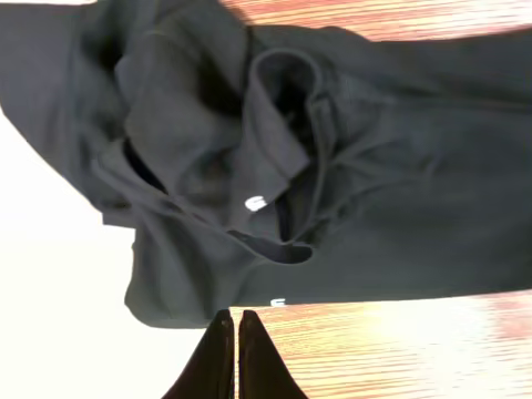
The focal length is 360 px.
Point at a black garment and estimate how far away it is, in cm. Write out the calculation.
Location: (454, 223)
Endpoints: (284, 27), (284, 300)
Apparent size = 300 − 27 = 273 px
Actual size ≈ 19.5 cm
Distance from the camera = focal length × actual size / apparent size = 360 × 19.5 / 273 = 25.7 cm
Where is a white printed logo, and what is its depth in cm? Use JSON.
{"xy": [255, 203], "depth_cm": 16.4}
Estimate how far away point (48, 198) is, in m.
0.255
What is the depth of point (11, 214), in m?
0.257
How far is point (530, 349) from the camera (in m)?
0.319
